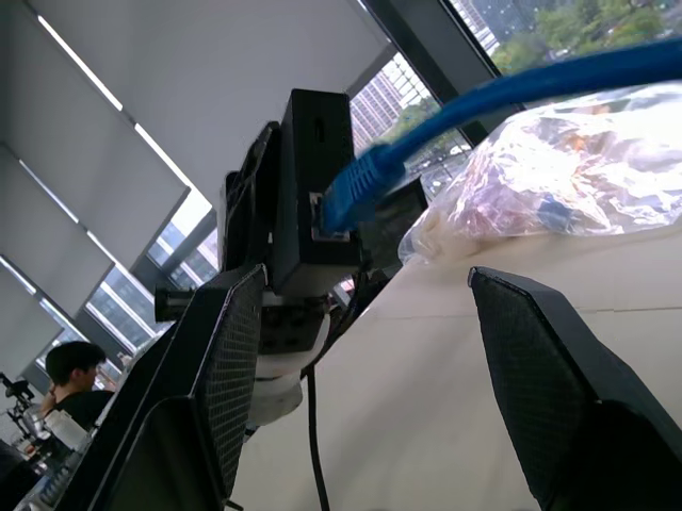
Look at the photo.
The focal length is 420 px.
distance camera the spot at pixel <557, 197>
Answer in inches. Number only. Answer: 15.9
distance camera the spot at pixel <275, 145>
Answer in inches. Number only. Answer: 5.6
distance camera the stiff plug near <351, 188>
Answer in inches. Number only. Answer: 3.8
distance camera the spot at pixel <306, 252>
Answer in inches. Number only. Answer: 4.5
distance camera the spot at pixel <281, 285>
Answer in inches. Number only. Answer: 5.5
